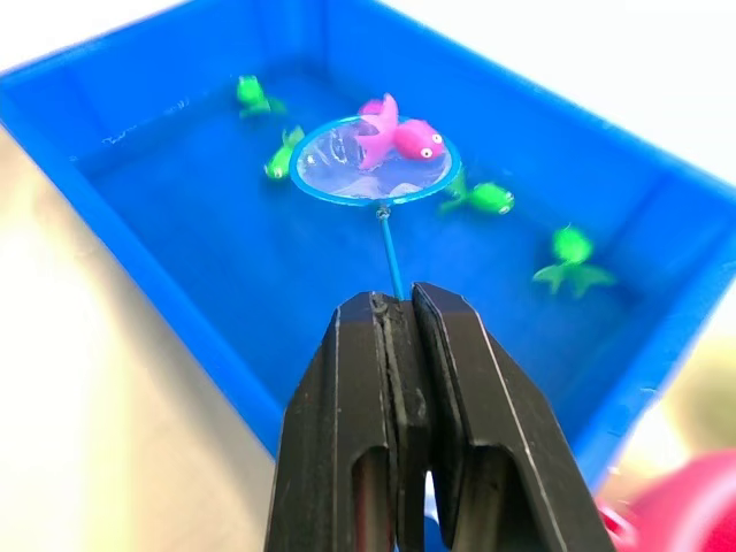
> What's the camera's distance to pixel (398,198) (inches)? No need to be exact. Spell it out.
Eight inches
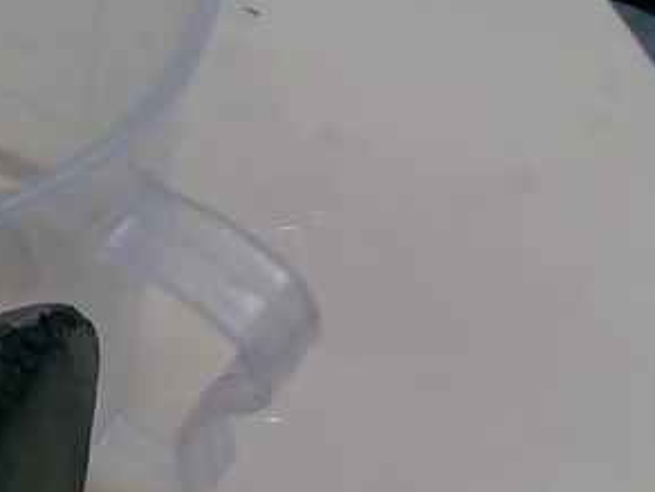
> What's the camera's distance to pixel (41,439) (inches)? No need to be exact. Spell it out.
Three inches
